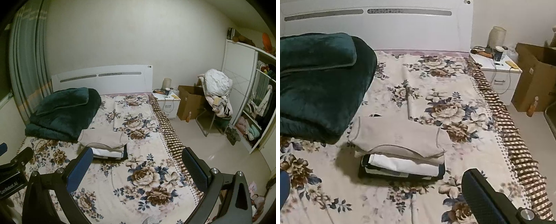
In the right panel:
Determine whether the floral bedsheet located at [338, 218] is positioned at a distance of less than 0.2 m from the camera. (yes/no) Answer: no
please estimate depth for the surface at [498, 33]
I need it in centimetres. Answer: The depth is 181.9 cm.
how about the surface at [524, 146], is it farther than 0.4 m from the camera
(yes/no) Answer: yes
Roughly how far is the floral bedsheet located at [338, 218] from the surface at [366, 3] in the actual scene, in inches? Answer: About 59.3 in.
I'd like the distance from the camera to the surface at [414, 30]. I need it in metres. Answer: About 1.643 m.
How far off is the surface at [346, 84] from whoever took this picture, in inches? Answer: Somewhere near 38.8 in.
